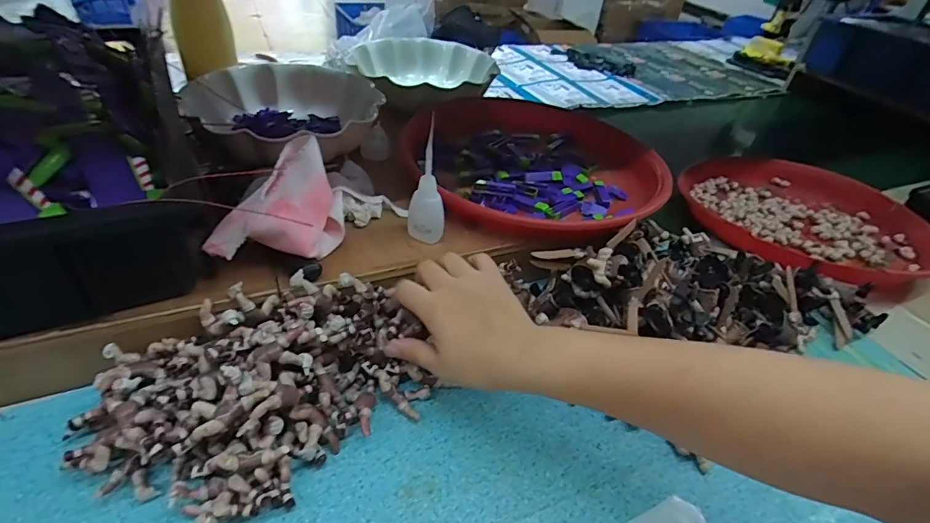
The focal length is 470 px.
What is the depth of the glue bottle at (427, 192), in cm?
42.8
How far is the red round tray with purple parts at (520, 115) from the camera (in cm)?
57.9
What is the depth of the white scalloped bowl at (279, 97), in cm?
56.6
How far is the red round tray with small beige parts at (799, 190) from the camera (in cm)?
67.4
